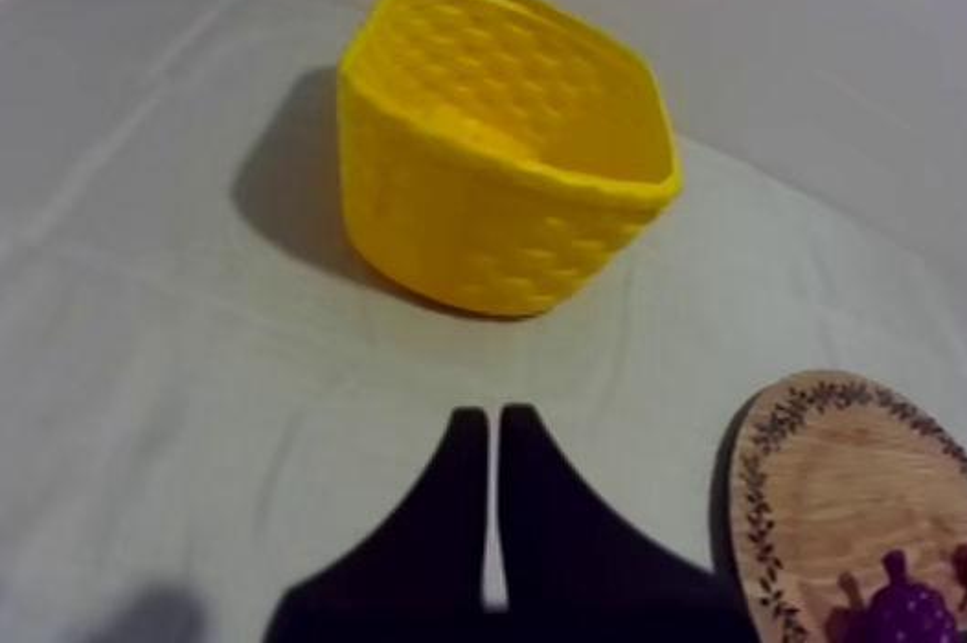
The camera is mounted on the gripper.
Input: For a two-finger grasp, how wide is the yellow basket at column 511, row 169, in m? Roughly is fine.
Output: Approx. 0.17 metres
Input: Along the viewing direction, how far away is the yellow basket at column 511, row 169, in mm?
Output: Approx. 327 millimetres
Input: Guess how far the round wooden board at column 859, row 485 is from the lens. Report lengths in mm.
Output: Approx. 419 millimetres
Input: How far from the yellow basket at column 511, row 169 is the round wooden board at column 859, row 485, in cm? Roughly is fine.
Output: Approx. 32 centimetres
